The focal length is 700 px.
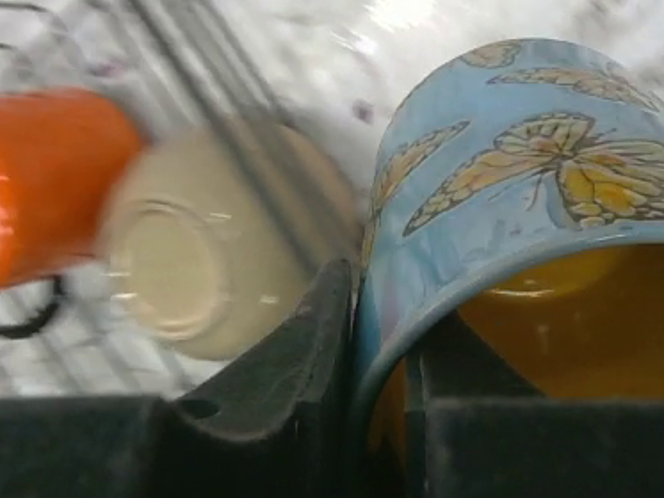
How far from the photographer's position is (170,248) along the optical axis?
0.287 metres

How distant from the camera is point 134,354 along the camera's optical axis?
429 millimetres

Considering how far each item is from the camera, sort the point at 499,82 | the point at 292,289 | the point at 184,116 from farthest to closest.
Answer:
the point at 184,116
the point at 292,289
the point at 499,82

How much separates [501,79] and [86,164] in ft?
0.776

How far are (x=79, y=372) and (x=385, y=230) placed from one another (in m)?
0.373

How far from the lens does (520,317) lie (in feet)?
0.568

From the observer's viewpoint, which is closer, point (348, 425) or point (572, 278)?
point (348, 425)

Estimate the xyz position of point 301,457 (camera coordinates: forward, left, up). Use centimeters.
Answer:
(7.6, 0.3, -2.2)

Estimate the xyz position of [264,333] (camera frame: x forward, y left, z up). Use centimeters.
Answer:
(29.4, 2.7, -3.4)

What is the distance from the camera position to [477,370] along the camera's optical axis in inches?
3.43

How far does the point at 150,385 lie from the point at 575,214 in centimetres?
37.3

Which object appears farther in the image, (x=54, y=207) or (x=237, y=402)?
(x=54, y=207)

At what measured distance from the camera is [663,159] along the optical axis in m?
0.104

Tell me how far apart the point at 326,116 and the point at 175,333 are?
0.122 m

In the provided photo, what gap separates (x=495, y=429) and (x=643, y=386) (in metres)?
0.131

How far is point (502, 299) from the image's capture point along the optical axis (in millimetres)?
177

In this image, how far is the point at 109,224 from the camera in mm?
302

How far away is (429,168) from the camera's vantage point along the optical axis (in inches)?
5.00

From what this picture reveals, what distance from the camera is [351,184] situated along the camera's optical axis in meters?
0.331

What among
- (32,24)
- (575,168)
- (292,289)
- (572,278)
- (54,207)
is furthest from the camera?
(32,24)

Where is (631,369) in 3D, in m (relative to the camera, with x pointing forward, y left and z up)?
(0.155, -0.068, -0.028)

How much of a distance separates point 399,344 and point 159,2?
31.3 centimetres
